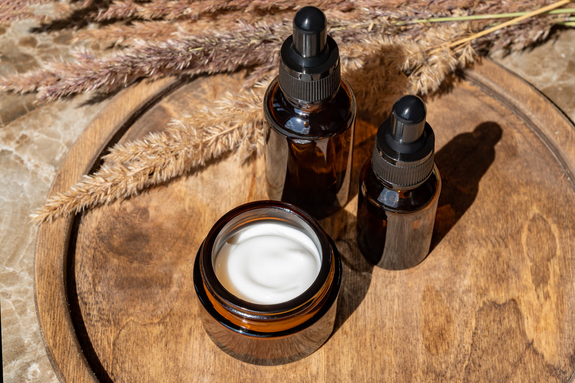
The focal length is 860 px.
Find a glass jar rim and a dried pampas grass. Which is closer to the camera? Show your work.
Glass jar rim: pixel (260, 308), depth ≈ 31.7 cm
Dried pampas grass: pixel (164, 153), depth ≈ 38.8 cm
Depths: 31.7 < 38.8
Answer: glass jar rim
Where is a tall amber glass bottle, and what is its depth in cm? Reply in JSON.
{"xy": [309, 120], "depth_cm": 35.0}
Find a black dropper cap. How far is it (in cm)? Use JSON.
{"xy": [310, 59], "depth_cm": 32.8}
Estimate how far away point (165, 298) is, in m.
0.370
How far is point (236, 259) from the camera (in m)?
0.341
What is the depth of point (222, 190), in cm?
39.9
